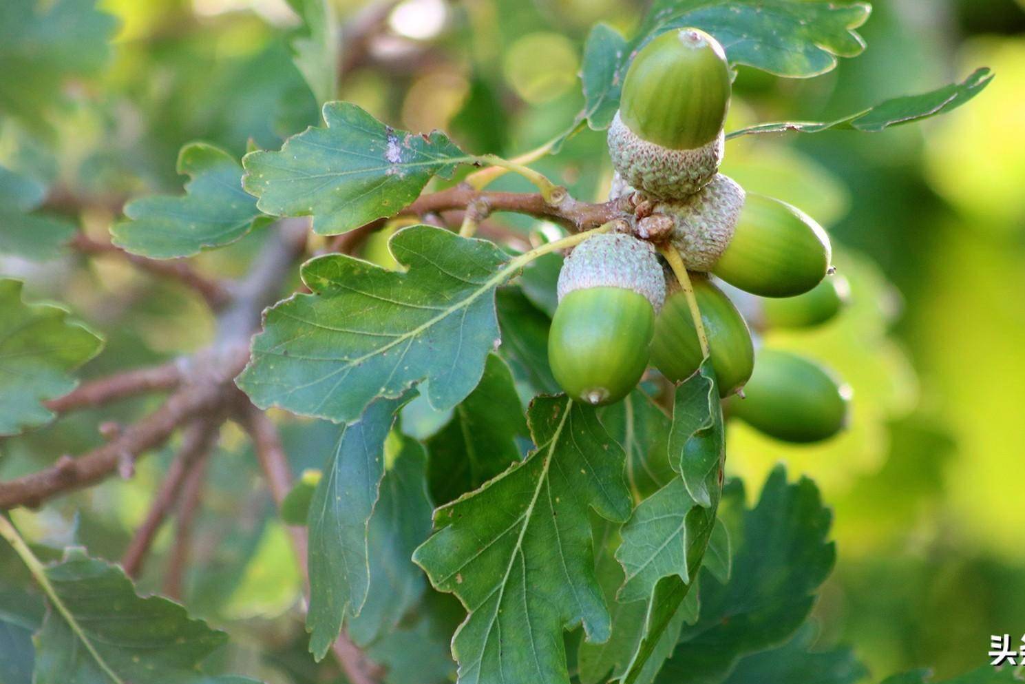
### depth from camera for the acorn located at column 749, row 240
The camera is 27.0 cm from the acorn located at column 749, row 240.

### What's the z-distance of the thin twig located at column 501, row 204 from the camera?
That's 28.2 cm.

### Distance of the green oak leaf located at column 381, row 327 from the lens?
Depth: 26.4 cm.

### Estimate the real-world distance between the thin twig located at column 501, row 204 and the green oak leaf located at column 381, row 327.
About 3.3 cm, straight-line.

### What distance is the cluster of acorns from the camera at?
I'd estimate 27.1 cm.

### I want to know how far point column 487, row 438 is from the camera.
The camera is 29.4 cm from point column 487, row 438.

### What's the depth of point column 642, row 217 in this frame?
The depth is 26.9 cm.

